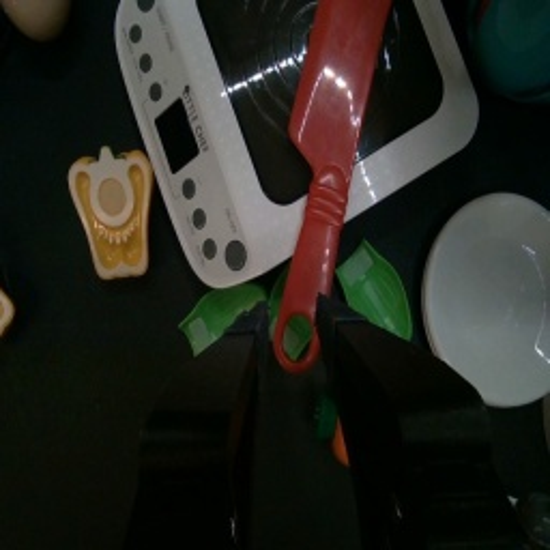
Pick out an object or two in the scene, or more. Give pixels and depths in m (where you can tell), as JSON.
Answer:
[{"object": "white kitchen scale", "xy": [280, 132]}, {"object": "red utensil", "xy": [325, 162], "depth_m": 0.188}]

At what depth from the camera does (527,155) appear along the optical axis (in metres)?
0.230

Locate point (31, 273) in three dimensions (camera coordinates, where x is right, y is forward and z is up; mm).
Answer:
(-163, 222, 0)

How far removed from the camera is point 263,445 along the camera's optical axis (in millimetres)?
221

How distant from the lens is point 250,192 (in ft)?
0.633

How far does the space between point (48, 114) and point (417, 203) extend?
253mm

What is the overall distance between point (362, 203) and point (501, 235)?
0.103 metres

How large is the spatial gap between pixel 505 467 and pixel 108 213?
28.9cm

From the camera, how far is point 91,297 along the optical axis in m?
0.222

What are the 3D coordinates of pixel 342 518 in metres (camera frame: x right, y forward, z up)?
(0.043, 0.221, -0.121)

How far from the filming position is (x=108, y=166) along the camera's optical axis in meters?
0.205

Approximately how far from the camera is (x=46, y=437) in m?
0.218

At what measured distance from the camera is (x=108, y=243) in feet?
0.684

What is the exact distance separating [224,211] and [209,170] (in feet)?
0.065

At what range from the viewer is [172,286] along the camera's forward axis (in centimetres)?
22.3
